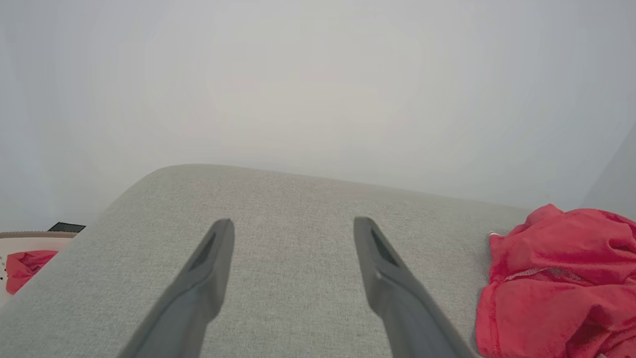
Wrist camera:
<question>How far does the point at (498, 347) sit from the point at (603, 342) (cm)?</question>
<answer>7.1 centimeters or so.</answer>
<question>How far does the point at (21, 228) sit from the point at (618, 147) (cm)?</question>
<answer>137.1 centimeters or so.</answer>
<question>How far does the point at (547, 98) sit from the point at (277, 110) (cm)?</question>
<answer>57.0 centimeters or so.</answer>
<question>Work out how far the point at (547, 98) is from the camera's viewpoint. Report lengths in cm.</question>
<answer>Roughly 65.3 centimeters.</answer>
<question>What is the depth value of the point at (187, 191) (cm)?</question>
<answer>It's 40.9 centimeters away.</answer>
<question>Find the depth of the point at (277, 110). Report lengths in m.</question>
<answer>0.632 meters.</answer>
